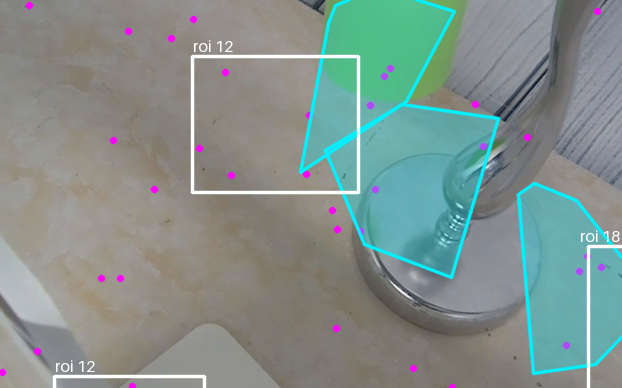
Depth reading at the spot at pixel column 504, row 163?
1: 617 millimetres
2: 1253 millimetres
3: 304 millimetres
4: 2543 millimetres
3: 304 millimetres

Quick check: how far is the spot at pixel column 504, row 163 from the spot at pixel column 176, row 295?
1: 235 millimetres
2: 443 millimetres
1: 235 millimetres

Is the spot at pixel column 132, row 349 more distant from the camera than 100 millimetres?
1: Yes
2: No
1: Yes

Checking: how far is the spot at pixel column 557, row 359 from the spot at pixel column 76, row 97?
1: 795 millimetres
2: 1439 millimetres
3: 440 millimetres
3: 440 millimetres

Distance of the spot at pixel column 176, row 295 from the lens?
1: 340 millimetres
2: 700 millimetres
1: 340 millimetres

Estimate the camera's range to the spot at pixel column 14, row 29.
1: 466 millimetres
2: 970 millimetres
1: 466 millimetres

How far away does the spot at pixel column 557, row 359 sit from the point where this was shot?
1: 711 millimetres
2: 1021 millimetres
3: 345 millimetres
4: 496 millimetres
3: 345 millimetres

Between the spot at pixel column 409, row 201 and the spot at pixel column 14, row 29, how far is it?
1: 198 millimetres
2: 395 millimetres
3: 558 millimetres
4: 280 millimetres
2: 395 millimetres

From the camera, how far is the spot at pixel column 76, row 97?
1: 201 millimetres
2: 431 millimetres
2: 431 millimetres

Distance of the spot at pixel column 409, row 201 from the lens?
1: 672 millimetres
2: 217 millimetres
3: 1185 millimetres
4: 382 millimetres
4: 382 millimetres

